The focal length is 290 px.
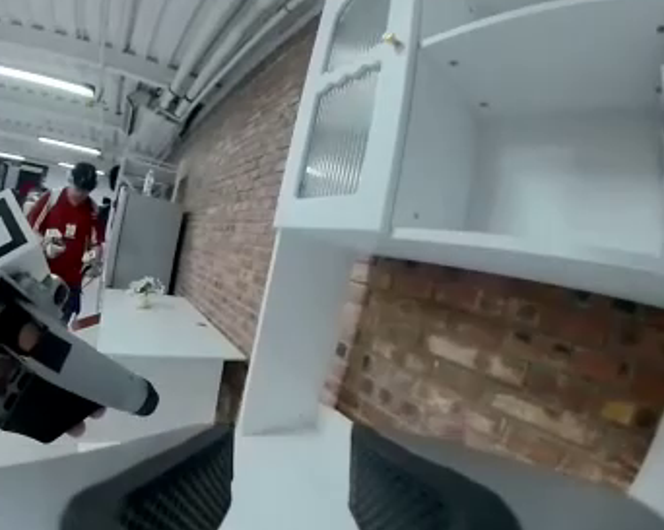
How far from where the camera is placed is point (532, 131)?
0.490 m

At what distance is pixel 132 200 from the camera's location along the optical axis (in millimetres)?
2009

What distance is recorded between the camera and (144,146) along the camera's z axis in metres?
3.983

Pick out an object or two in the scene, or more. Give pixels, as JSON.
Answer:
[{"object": "person", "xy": [70, 222]}]

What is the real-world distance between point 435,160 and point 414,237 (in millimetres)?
178

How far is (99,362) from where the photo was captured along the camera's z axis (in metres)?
0.133

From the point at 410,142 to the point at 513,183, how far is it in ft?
0.796

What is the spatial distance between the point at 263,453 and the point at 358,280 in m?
0.516

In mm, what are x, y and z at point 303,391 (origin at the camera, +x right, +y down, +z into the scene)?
(-68, 328, 720)

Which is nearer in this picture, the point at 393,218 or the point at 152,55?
the point at 393,218

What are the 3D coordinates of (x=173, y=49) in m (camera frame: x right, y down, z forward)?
(-1.367, -2.006, 2.110)

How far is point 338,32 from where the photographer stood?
22.54 inches

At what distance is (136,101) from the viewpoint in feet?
8.764

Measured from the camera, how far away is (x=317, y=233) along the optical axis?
0.567 m

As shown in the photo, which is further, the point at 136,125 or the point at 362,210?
the point at 136,125

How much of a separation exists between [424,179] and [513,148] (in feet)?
0.769

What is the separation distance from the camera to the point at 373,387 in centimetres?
73.0

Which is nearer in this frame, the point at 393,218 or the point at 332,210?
the point at 393,218
